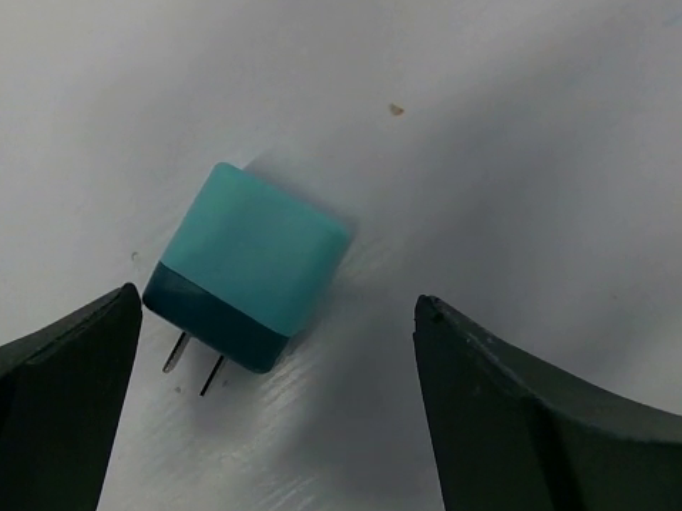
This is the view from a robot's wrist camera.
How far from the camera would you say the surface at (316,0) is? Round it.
Estimated at 17 centimetres.
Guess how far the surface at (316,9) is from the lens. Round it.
Estimated at 17 centimetres.
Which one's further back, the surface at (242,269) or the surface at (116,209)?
The surface at (116,209) is more distant.
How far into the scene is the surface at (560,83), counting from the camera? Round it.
Looks like 16 centimetres.
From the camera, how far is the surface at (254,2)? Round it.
Estimated at 17 centimetres.
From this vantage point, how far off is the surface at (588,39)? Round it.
The depth is 16 centimetres.
